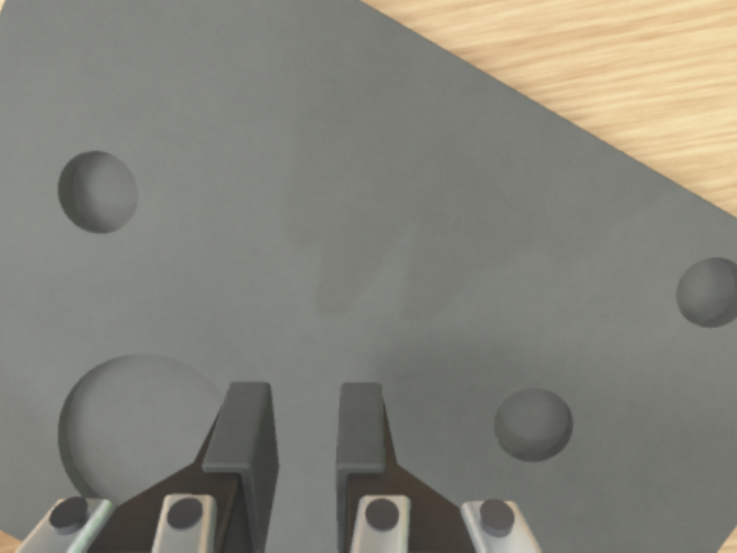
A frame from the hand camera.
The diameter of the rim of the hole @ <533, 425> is 19mm.
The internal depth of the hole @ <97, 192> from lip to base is 6mm.
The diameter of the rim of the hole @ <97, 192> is 19mm.
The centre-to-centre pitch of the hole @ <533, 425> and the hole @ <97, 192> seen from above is 118mm.
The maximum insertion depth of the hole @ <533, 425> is 4mm.
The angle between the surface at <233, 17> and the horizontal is 0 deg.
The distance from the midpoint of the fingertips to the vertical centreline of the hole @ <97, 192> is 69mm.
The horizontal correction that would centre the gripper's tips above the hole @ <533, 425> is 52mm.
